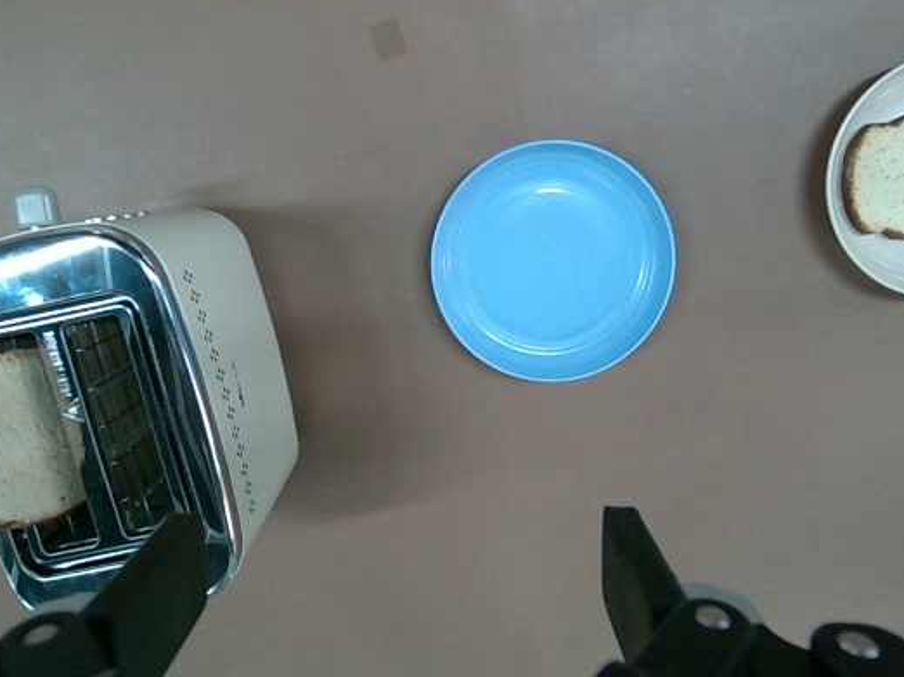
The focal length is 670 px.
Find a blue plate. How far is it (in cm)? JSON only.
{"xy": [555, 245], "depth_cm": 55.9}
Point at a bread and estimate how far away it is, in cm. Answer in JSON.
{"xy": [0, 452], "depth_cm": 37.5}
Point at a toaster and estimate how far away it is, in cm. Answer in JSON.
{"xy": [142, 309], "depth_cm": 39.1}
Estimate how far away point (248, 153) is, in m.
0.558
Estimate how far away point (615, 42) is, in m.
0.545
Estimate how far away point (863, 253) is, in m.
0.556
